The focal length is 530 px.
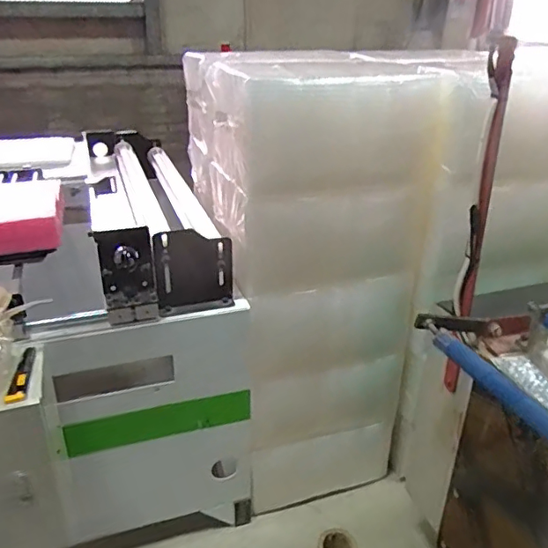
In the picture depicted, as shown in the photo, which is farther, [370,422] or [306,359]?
[370,422]

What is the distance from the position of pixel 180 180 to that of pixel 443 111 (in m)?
1.22

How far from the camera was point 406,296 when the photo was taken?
138.3 centimetres

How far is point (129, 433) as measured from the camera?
4.267 ft

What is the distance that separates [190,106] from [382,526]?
4.600 feet

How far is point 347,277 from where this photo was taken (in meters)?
1.34

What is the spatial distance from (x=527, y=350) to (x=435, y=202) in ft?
1.41

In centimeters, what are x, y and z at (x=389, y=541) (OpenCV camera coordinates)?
(34.3, 79.1, 156.2)

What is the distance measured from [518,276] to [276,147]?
898mm

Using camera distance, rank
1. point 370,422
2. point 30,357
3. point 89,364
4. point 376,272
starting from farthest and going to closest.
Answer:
point 370,422 → point 376,272 → point 89,364 → point 30,357

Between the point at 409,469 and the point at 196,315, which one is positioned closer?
the point at 196,315

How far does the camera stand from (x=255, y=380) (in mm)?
1371

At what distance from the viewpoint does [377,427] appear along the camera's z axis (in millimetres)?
1598

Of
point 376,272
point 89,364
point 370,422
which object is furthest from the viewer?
point 370,422

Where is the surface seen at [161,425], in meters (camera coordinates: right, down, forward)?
(-0.283, 0.381, 1.330)

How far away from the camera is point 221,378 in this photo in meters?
1.33

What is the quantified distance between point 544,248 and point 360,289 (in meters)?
0.63

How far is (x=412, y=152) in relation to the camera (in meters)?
1.24

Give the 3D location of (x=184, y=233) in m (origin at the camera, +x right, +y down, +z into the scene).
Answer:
(-0.199, -0.089, 1.177)

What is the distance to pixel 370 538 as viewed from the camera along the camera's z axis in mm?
1582

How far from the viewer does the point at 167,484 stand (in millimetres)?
1390

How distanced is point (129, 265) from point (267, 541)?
886mm
